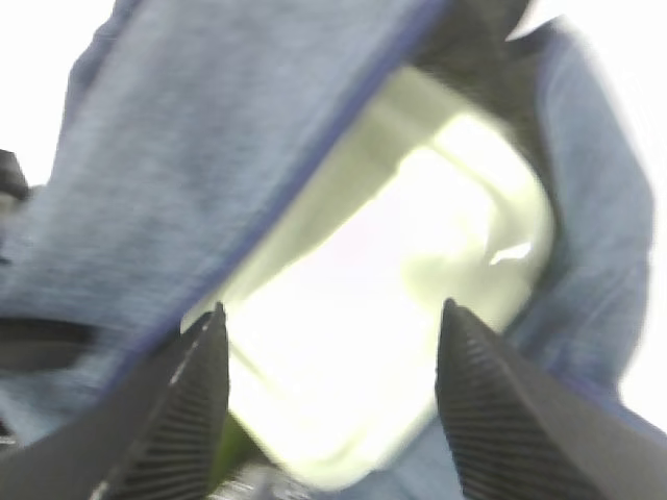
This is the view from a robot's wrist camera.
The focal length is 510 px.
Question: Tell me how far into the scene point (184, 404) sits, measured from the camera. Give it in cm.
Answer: 9.0

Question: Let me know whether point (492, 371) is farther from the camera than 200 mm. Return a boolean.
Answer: False

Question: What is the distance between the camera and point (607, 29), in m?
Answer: 0.263

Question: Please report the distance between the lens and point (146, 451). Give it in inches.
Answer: 2.9

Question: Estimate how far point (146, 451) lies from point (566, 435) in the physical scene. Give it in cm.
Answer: 5.8

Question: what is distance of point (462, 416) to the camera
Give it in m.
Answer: 0.101

